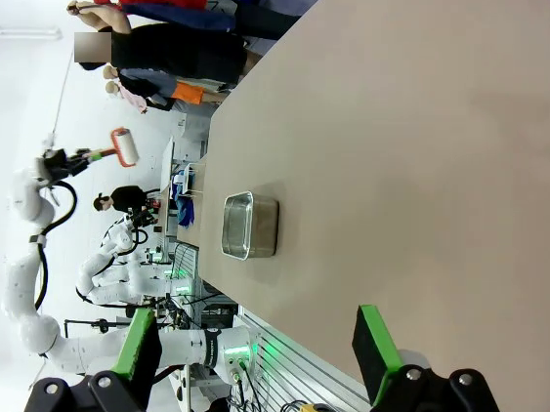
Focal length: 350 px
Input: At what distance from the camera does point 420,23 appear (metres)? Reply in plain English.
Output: Relative to the camera, point 420,23 sits at a depth of 0.346 metres.
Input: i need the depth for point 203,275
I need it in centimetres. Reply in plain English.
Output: In camera coordinates, point 203,275 has a depth of 112.7 centimetres.
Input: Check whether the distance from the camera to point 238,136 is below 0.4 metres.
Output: no
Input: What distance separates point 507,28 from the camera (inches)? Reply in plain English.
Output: The range from the camera to point 507,28 is 9.5 inches.
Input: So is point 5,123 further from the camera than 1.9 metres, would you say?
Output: yes
